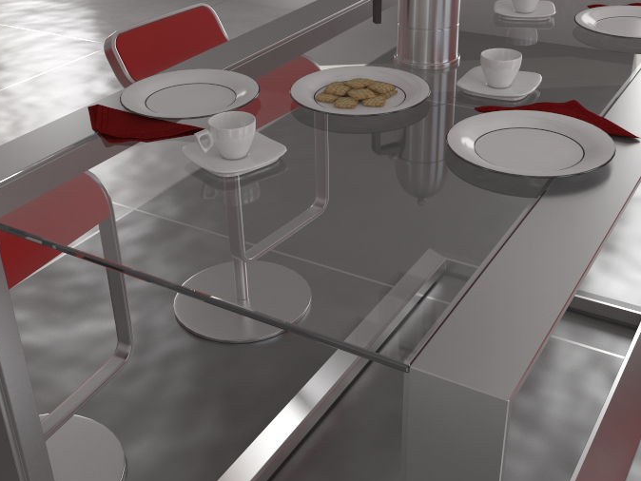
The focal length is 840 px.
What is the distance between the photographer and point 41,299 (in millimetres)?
2621

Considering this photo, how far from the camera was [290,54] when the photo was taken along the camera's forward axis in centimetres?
149

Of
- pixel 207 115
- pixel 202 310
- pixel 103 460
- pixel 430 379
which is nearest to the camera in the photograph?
pixel 430 379

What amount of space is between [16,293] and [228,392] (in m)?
0.87

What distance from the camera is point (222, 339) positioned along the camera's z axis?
2408 mm

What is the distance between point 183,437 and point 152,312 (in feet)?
1.83

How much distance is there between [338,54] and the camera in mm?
1485

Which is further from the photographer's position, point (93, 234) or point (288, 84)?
point (288, 84)

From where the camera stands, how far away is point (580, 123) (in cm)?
116

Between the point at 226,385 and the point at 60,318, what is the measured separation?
62cm

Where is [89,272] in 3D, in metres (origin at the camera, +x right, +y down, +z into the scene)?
(-0.76, 0.10, 2.75)

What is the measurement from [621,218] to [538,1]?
147cm

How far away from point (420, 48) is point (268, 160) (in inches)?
17.5

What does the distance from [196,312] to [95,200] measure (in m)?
1.53

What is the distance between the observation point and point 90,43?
16.2ft

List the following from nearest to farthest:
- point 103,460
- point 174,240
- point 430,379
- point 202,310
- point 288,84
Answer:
point 430,379 → point 174,240 → point 288,84 → point 103,460 → point 202,310

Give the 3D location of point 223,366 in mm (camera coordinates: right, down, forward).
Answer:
(-268, 345, 2322)

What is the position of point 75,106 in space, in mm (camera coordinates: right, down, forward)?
(-1185, -647, 4042)

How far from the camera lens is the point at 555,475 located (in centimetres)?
196

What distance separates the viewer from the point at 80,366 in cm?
234

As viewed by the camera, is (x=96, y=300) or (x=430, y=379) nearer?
(x=430, y=379)

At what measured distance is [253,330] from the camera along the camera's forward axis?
2442 mm

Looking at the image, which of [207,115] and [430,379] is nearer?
[430,379]
